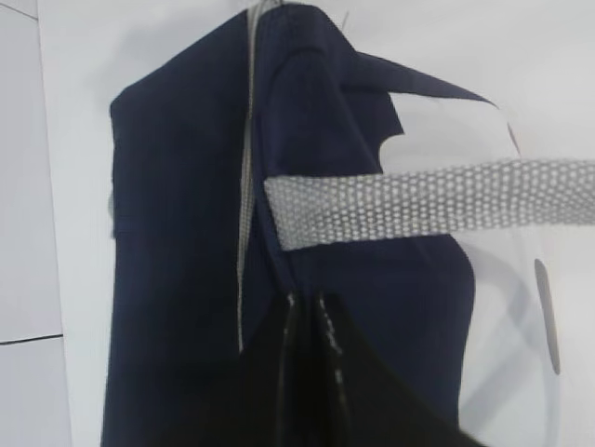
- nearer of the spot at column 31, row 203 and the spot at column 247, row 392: The spot at column 247, row 392
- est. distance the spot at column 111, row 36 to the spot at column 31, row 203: 17.1 centimetres
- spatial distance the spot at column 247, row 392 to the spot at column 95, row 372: 34.7 centimetres
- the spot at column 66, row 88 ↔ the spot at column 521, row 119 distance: 40.7 centimetres
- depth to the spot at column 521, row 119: 21.1 centimetres
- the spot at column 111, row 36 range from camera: 40.9 centimetres
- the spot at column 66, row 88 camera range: 44.2 centimetres
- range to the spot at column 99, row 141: 40.2 centimetres
